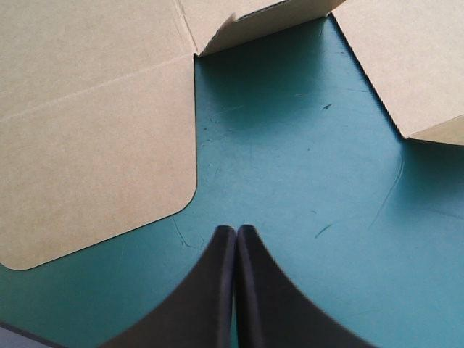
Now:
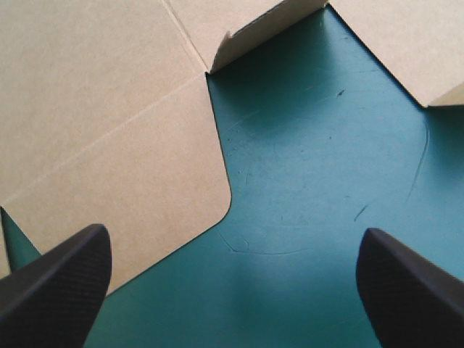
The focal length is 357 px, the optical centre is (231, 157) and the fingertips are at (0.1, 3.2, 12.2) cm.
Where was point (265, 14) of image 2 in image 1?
[275, 5]
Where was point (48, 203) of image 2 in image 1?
out of view
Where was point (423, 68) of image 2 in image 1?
[410, 99]
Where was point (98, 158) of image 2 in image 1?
[57, 118]
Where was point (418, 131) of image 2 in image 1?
[394, 161]
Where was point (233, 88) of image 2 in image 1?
[220, 77]
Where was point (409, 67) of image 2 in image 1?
[397, 95]
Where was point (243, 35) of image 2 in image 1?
[247, 21]
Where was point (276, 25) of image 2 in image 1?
[280, 21]
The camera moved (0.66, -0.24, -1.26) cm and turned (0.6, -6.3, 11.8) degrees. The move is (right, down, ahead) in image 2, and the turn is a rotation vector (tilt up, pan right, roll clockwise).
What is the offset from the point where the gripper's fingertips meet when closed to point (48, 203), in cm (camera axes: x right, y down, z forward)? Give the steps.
Match in image 1: out of view, so can't triangulate
Depth by eye ~ 25.5 cm
Right of the camera ~ -12.9 cm
Down from the camera ~ 3.3 cm
Offset = (right, down, depth) - fingertips = (-12.9, 3.3, 25.5) - (0.1, 3.2, 12.2) = (-13.0, 0.1, 13.3) cm
Between the fingers? no
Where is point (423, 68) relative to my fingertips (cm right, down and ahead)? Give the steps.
Match in image 1: (410, 99)
Lens distortion: small
Corrected for the turn = (410, 99) rotated by (-0.6, 6.3, -11.8) degrees = (445, 58)
Disparity in x = 445 - 423 = 22 px
Pixels from centre = 445 - 231 = 214 px
Depth = (focal length * move right - pixels from centre * move ahead) / disparity = (357 * 0.66 - 214 * (-1.26)) / 22 = (235.62 - (-269.64)) / 22 = 505.26 / 22 = 23.0 cm
Right of the camera ~ 12.2 cm
Down from the camera ~ -5.6 cm
Offset = (right, down, depth) - fingertips = (12.2, -5.6, 23.0) - (0.1, 3.2, 12.2) = (12.1, -8.8, 10.8) cm
Between the fingers? no
